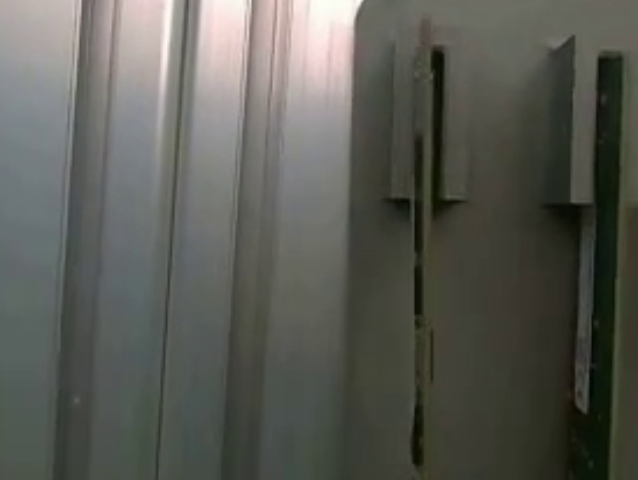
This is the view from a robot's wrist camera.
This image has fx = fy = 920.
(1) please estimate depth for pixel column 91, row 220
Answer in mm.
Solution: 219 mm
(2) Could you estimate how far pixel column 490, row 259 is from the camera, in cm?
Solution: 20.6 cm
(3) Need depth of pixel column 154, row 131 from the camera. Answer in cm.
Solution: 21.8 cm
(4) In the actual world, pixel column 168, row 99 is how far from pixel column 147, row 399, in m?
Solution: 0.071 m
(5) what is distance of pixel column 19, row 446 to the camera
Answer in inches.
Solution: 8.7 in
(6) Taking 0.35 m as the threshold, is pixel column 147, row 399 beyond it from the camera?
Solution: No
